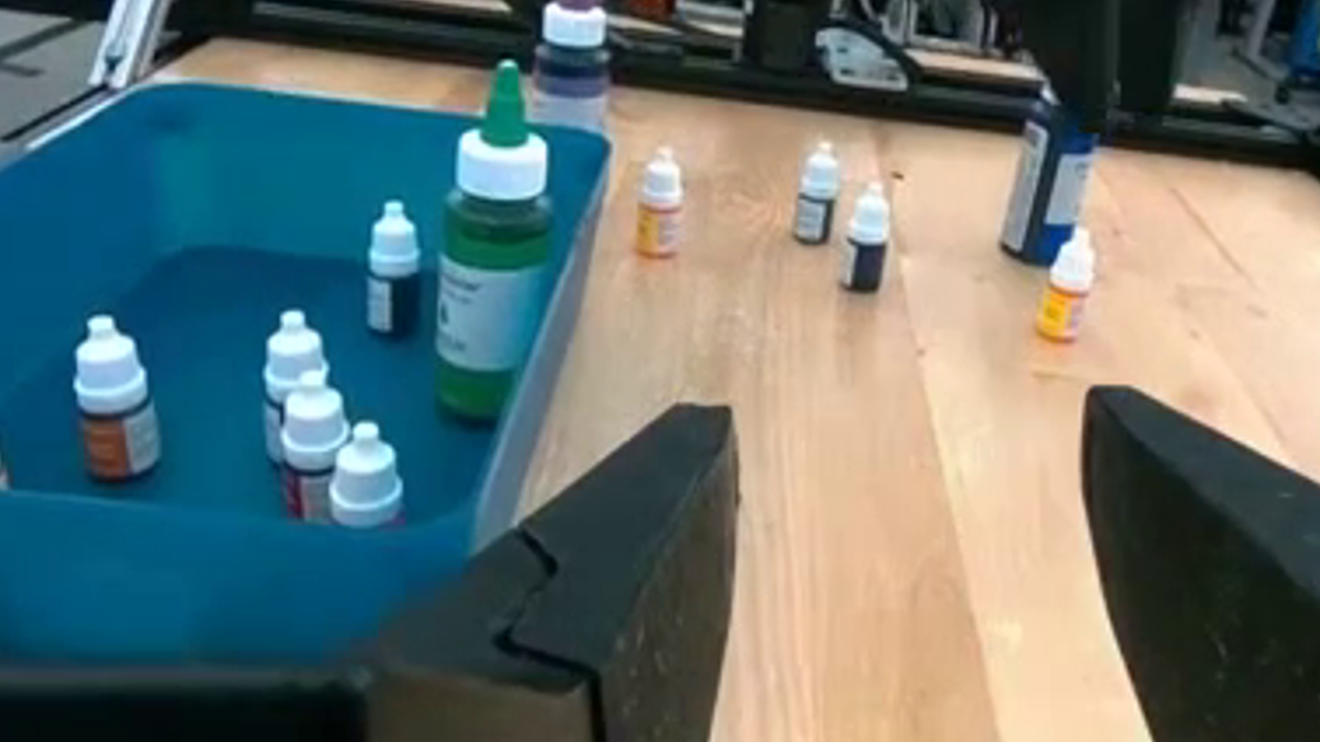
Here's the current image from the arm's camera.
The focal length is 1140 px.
Before I do anything, I need to know how wide the taller green bottle at 498,208 is. [m] Roughly is fine.
Answer: 0.03 m
How long is the taller green bottle at 498,208, in m? Roughly is fine.
Answer: 0.12 m
What distance separates the tiny orange bottle at 1073,264 from the camera, in m? Roughly is fine.
Answer: 0.48 m
